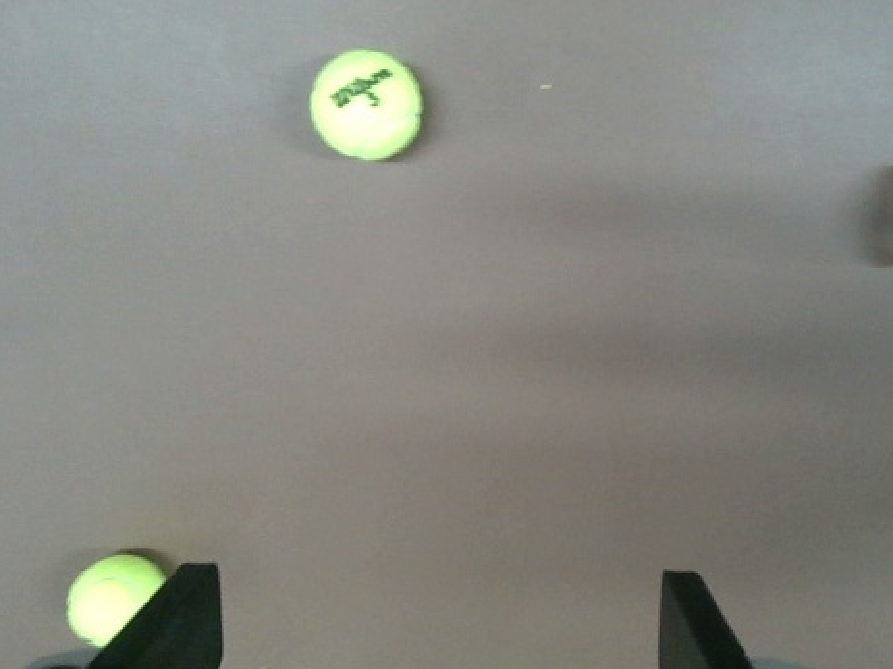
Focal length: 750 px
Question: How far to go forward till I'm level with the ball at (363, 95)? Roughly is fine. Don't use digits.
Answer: Twelve inches.

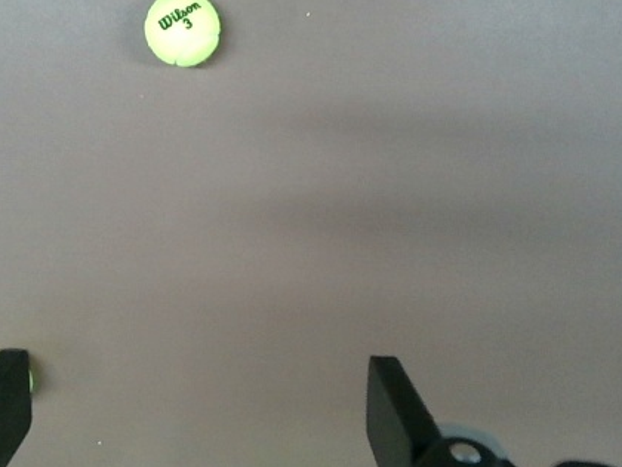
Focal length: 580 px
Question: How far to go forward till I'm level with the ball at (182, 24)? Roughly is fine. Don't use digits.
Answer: Fourteen inches.

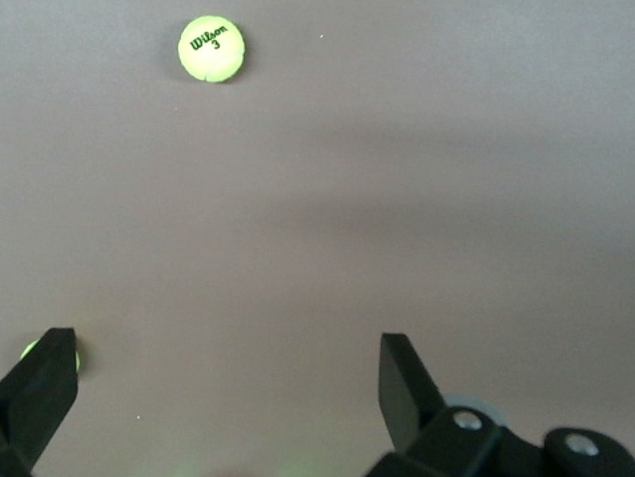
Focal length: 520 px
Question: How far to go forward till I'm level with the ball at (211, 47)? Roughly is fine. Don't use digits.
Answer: Fourteen inches.

